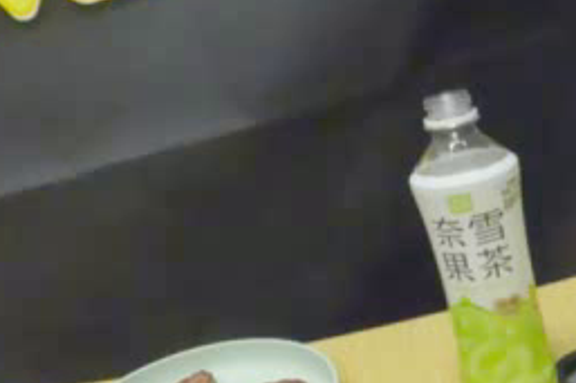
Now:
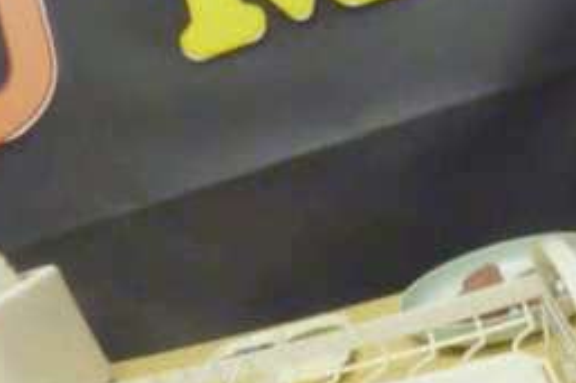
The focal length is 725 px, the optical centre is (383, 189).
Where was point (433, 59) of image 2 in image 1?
[184, 76]
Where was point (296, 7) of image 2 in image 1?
[20, 4]
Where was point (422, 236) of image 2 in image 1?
[169, 302]
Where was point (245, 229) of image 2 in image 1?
out of view
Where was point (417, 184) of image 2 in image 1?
[149, 237]
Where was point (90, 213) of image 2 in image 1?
out of view
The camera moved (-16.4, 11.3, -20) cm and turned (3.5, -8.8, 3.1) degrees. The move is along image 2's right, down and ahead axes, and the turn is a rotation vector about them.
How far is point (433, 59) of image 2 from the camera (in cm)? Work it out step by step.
In image 1: (184, 76)
Lens distortion: too large to triangulate
Depth by eye ≈ 89.5 cm
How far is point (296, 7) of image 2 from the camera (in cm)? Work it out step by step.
In image 1: (20, 4)
Lens distortion: too large to triangulate
Depth by eye ≈ 89.9 cm
